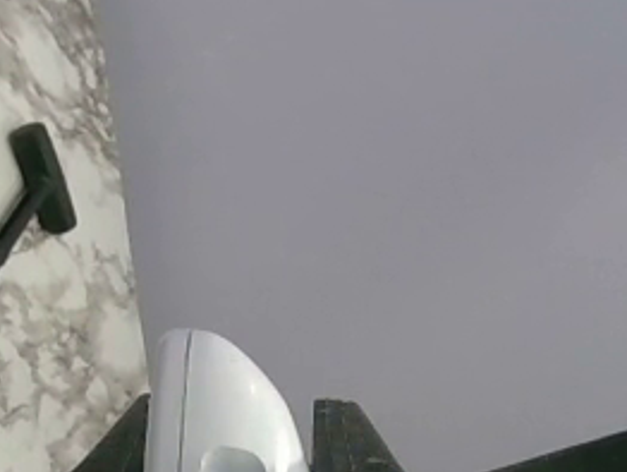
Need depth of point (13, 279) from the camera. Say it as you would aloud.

twenty-two inches

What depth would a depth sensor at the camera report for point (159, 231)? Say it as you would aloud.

thirty-three inches

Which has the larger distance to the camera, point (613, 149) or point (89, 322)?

point (613, 149)

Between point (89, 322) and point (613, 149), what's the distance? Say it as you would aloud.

eighteen inches

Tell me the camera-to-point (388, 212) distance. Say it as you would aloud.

thirty-two inches

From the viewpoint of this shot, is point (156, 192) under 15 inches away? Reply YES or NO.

NO

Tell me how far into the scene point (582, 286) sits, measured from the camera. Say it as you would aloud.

thirty-one inches

